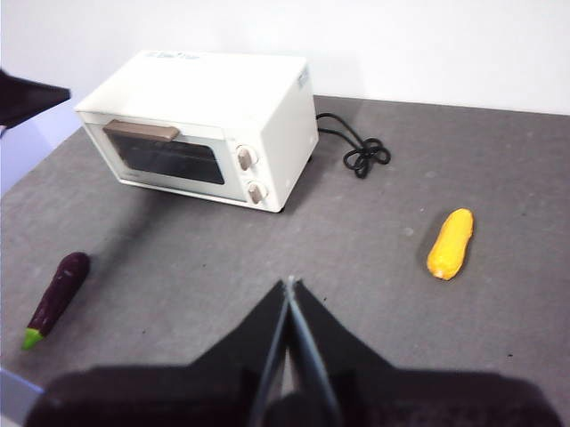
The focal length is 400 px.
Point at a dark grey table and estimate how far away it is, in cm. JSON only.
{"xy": [356, 250], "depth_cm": 65.5}
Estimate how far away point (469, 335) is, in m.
0.534
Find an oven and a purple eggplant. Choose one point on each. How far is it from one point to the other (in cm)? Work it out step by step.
Oven: pixel (200, 124), depth ≈ 60.3 cm
Purple eggplant: pixel (58, 290), depth ≈ 64.5 cm
Offset in the image plane ≈ 34.9 cm
Depth offset = 64.5 - 60.3 = 4.2 cm
Total distance = √(offset in the image plane² + depth offset²) = √(34.9² + 4.2²) = 35.2 cm
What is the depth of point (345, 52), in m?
0.876
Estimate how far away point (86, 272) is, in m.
0.695
